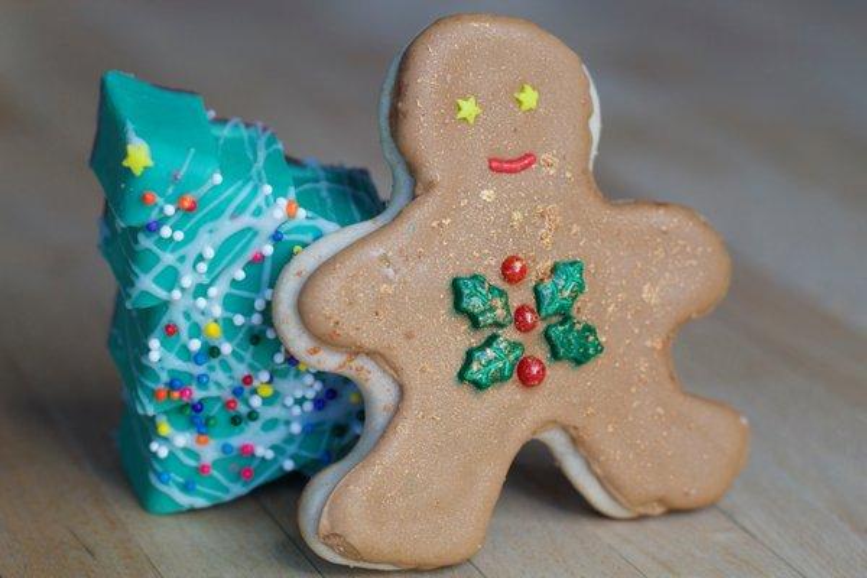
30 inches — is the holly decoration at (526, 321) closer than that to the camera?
Yes
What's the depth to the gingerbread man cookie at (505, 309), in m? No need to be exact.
The gingerbread man cookie at (505, 309) has a depth from the camera of 0.44 metres.
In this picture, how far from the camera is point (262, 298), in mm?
The estimated depth of point (262, 298) from the camera is 444 millimetres.
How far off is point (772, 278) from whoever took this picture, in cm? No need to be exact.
The depth of point (772, 278) is 59 centimetres.
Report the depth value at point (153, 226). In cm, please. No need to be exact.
The distance from the camera to point (153, 226) is 44 centimetres.
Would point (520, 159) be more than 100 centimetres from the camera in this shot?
No
